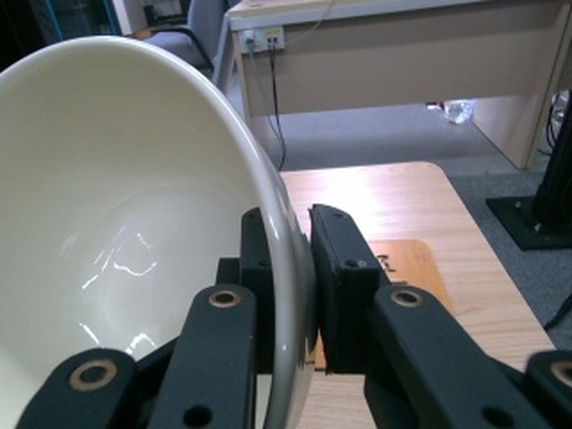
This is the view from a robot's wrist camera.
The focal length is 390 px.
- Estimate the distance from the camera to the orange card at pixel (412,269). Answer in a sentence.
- The orange card at pixel (412,269) has a depth from the camera of 346 mm.
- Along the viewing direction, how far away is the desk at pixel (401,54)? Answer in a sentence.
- From the lens, the desk at pixel (401,54) is about 1482 mm away.
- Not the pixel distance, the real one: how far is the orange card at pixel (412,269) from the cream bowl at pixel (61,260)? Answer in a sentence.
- The Euclidean distance from the orange card at pixel (412,269) to the cream bowl at pixel (61,260) measures 276 mm.
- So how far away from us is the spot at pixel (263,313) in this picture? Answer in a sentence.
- The camera depth at the spot at pixel (263,313) is 77 mm.
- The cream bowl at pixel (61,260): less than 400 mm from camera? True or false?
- True
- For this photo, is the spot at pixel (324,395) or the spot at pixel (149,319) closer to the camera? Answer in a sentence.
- Of the spot at pixel (149,319) and the spot at pixel (324,395), the one nearer the lens is the spot at pixel (149,319).
